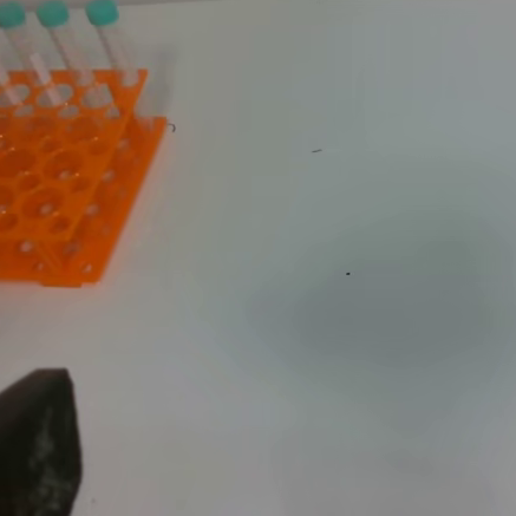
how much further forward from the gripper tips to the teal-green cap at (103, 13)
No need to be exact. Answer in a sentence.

Ignoring sideways offset, the teal-green cap at (103, 13) is ahead of the fingertips along the gripper's axis by 16 inches.

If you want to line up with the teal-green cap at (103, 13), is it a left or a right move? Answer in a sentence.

Horizontally, the teal-green cap at (103, 13) is offset from the gripper to the left.

